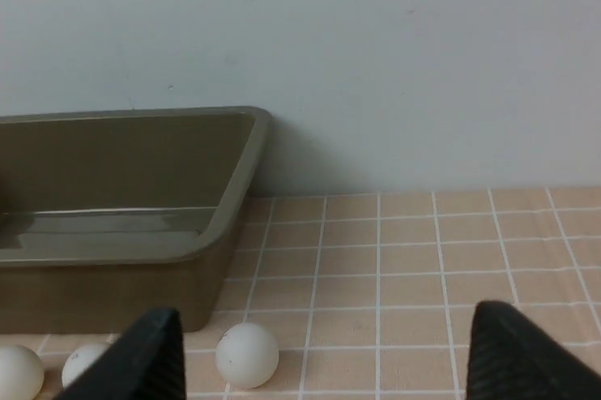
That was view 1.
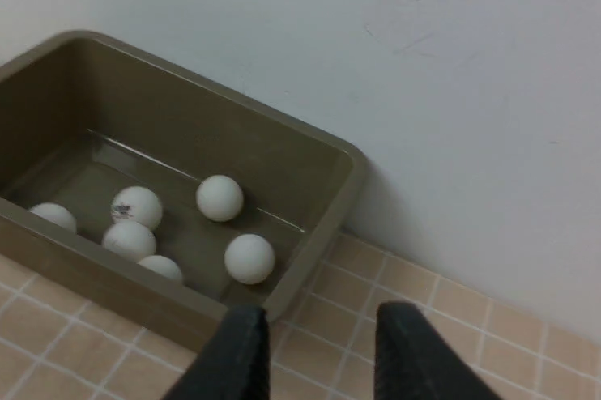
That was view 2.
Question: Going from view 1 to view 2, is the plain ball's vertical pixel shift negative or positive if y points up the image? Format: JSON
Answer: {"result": "positive"}

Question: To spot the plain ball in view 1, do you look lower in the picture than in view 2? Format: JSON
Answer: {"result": "yes"}

